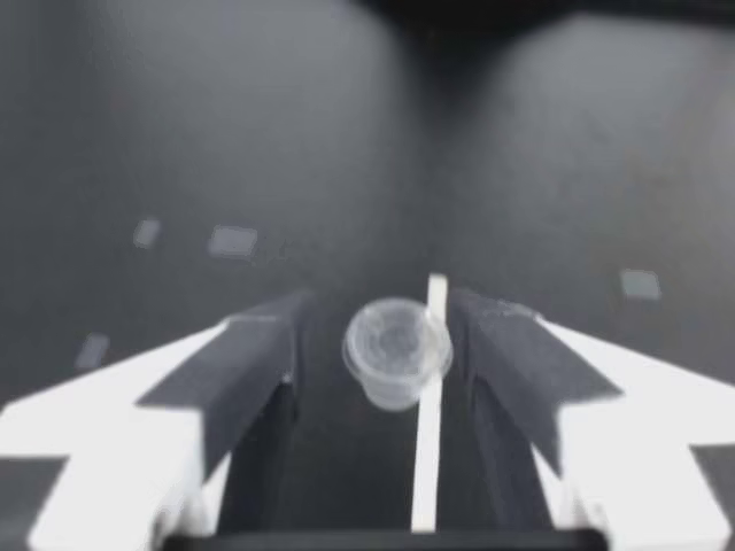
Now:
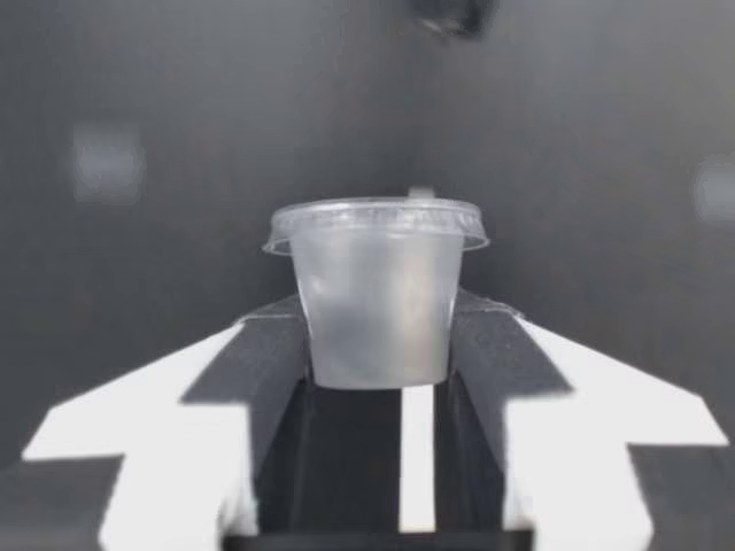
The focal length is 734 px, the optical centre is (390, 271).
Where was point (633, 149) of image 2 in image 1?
[581, 249]
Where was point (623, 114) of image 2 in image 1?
[576, 226]
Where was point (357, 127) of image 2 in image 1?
[399, 222]
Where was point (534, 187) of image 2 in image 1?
[514, 267]
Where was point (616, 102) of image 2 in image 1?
[572, 219]
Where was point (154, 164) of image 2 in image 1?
[264, 235]
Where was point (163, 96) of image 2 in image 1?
[271, 193]
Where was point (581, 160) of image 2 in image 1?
[546, 253]
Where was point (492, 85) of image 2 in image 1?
[489, 202]
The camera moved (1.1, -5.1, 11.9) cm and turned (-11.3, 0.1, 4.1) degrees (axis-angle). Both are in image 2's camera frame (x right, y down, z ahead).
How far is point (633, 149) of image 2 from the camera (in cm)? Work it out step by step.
Same point in image 1: (581, 249)
Lens distortion: small
Corrected for the turn = (581, 249) rotated by (11.3, -0.1, -4.1) degrees = (578, 87)
Disparity in y = 87 - 149 = -62 px
Pixels from centre = 87 - 271 = -184 px
Depth = (focal length * move down - pixels from centre * move ahead) / disparity = (734 * (-5.1) - (-184) * 11.9) / (-62) = (-3743.4 - (-2189.6)) / (-62) = -1553.8 / (-62) = 25.1 cm
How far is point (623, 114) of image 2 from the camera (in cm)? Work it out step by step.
Same point in image 1: (576, 226)
Lens distortion: small
Corrected for the turn = (576, 226) rotated by (11.3, -0.1, -4.1) degrees = (572, 63)
Disparity in x = 572 - 623 = -51 px
Pixels from centre = 572 - 390 = 182 px
Depth = (focal length * move right - pixels from centre * move ahead) / disparity = (734 * 1.1 - 182 * 11.9) / (-51) = (807.4 - 2165.8) / (-51) = -1358.4 / (-51) = 26.6 cm
